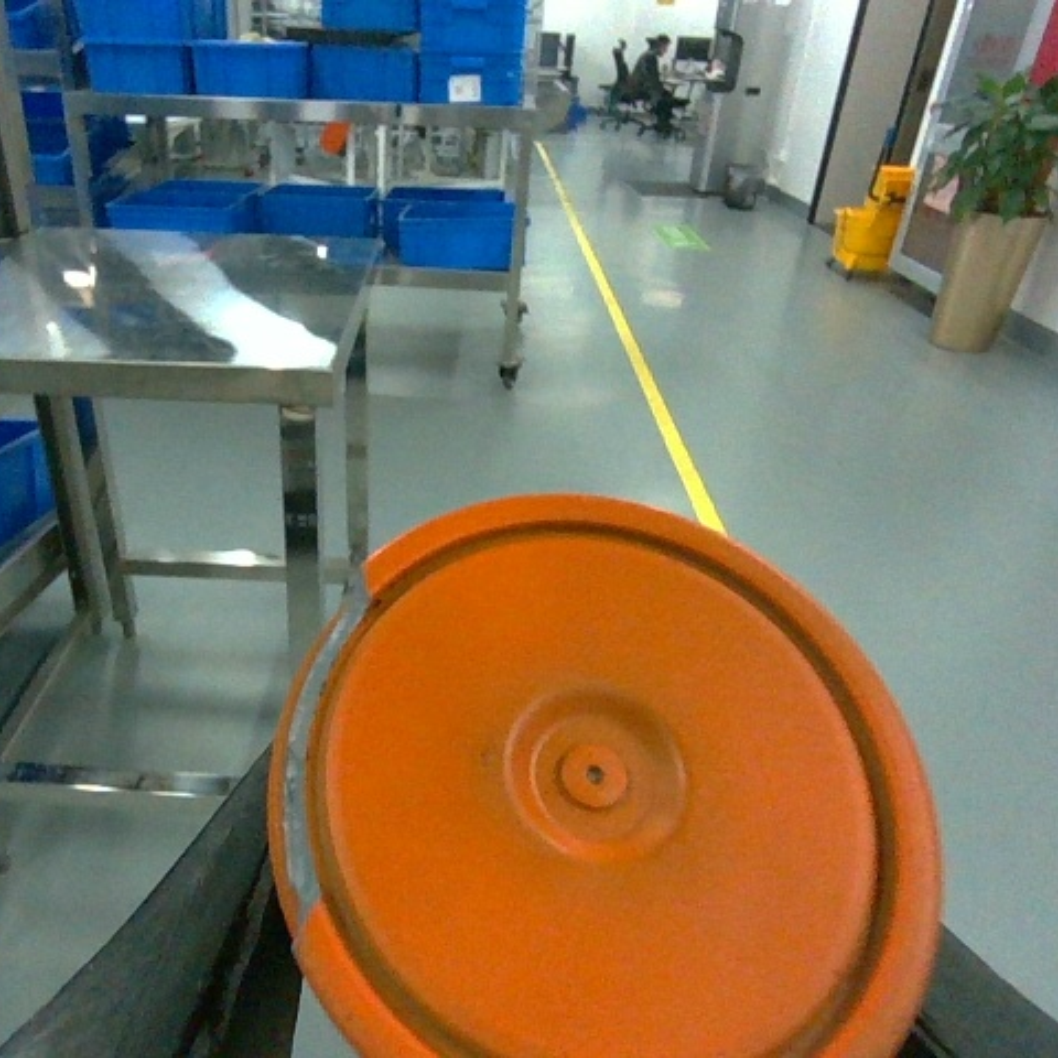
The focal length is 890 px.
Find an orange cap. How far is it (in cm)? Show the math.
Pixel: (602, 805)
Edge pixels: (274, 776), (922, 776)
Apparent span = 922 - 274 = 648 px
True span: about 4.8 cm
Depth = focal length * true span / apparent span = 890 * 4.8 / 648 = 6.6 cm
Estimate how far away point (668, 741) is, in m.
0.07
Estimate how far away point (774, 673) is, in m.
0.07
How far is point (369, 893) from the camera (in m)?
0.06
